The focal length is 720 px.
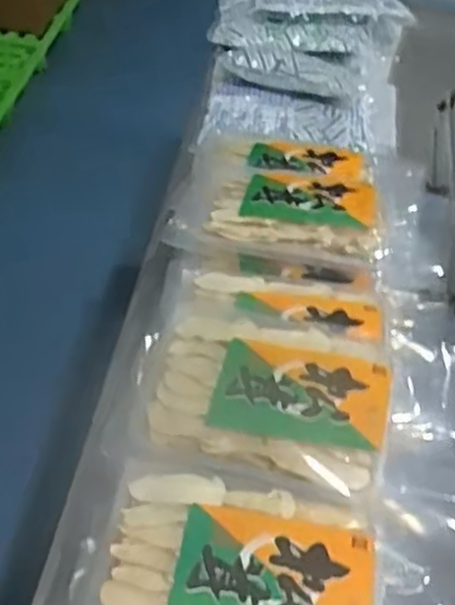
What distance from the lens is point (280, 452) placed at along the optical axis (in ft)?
1.616

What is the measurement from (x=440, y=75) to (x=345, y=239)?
815 millimetres

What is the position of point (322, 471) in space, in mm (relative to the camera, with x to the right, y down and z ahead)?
(64, 116, 488)

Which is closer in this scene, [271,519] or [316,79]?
[271,519]

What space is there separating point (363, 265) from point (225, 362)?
0.604 feet

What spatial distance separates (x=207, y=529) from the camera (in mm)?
463

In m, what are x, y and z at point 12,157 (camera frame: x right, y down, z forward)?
(-0.588, -0.391, 1.971)

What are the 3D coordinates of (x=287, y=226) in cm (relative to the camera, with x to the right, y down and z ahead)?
(5.4, -6.8, 66.2)

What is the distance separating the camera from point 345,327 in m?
0.584

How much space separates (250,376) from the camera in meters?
0.519

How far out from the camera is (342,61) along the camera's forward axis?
42.92 inches

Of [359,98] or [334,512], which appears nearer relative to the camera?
[334,512]

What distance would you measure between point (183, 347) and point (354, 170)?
1.052ft

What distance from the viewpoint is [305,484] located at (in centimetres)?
49.0

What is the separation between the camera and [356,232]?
0.654 metres

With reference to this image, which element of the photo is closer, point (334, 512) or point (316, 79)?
point (334, 512)

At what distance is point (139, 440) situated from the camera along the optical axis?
51.2 cm

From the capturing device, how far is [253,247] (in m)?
0.662

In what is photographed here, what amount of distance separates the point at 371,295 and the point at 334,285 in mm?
34

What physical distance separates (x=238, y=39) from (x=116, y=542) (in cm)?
81.5

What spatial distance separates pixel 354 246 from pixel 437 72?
0.812 m
